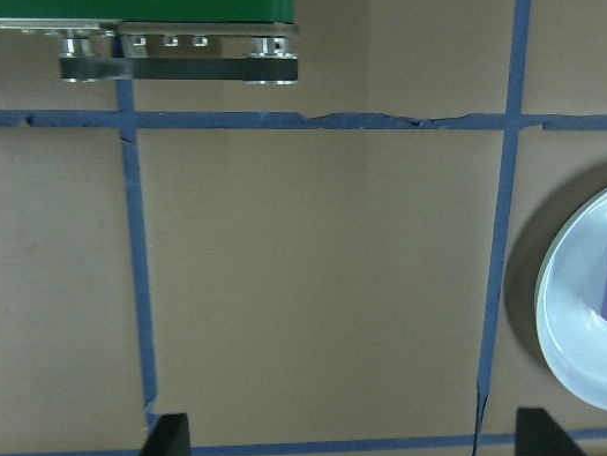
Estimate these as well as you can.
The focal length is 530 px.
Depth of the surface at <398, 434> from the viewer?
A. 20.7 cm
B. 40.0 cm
B. 40.0 cm
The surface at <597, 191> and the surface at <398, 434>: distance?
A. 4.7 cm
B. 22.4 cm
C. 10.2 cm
B. 22.4 cm
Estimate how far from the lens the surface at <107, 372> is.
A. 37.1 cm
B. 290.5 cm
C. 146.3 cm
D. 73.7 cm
A. 37.1 cm
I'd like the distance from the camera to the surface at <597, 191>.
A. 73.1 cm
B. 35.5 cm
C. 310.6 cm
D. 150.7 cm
B. 35.5 cm
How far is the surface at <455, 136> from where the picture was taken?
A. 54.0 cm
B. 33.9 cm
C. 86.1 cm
B. 33.9 cm
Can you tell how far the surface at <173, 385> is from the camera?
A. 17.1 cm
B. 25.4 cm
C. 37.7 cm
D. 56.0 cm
C. 37.7 cm
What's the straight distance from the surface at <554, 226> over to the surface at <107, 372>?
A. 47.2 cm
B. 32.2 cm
B. 32.2 cm
